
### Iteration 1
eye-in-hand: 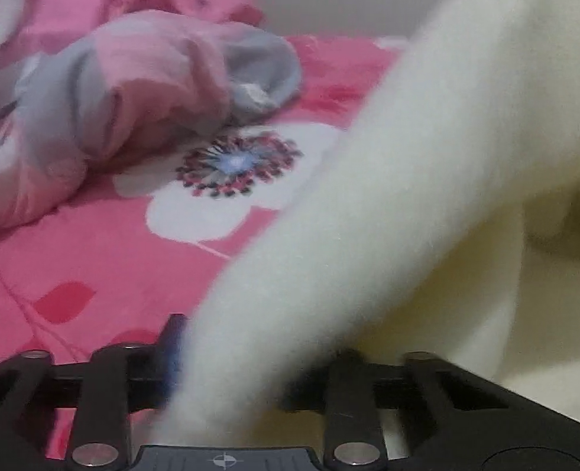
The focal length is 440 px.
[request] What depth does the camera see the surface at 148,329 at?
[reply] 283 millimetres.
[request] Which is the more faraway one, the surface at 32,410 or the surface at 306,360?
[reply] The surface at 306,360.

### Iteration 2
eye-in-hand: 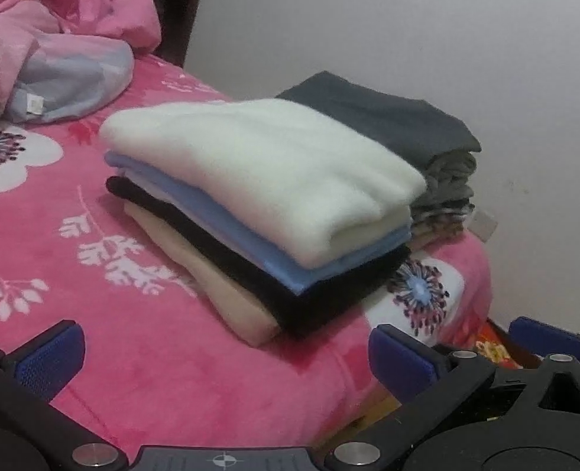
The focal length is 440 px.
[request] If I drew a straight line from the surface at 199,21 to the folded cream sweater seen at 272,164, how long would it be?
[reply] 1969 millimetres.
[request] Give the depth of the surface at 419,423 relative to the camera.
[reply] 73 millimetres.
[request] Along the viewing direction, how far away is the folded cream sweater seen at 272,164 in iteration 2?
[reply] 351 millimetres.
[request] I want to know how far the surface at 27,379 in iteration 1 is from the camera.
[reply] 77 millimetres.
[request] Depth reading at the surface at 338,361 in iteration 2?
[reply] 393 millimetres.
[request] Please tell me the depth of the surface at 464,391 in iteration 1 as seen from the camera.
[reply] 88 millimetres.
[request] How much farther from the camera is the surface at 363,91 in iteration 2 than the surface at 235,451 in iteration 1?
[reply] 589 millimetres.
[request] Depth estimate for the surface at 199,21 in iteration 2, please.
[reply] 1990 millimetres.
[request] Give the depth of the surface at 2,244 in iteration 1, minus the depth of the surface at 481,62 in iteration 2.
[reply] -839 millimetres.
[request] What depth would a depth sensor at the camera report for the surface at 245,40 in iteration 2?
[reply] 1829 millimetres.
